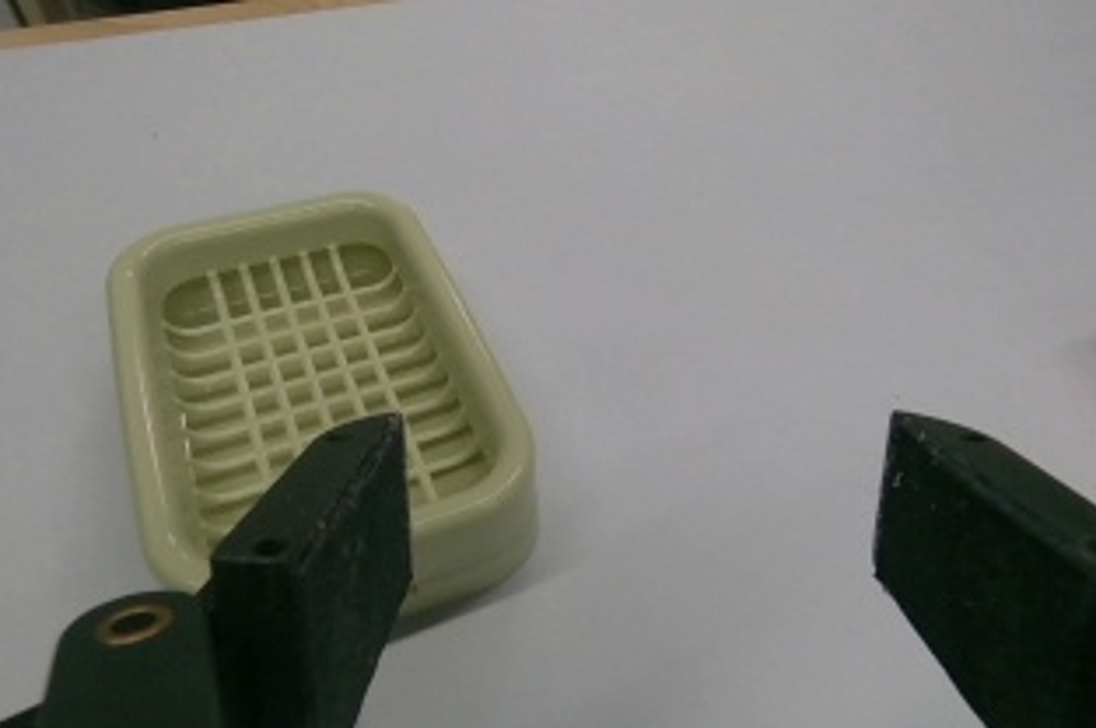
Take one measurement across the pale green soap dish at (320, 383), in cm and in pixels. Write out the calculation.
True size ≈ 8.6 cm
Edge pixels: (126, 449), (510, 386)
Size in the image = √((510 - 126)² + (449 - 386)²) = 389 px
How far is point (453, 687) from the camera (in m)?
0.168
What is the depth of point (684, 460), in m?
0.212
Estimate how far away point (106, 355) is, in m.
0.223
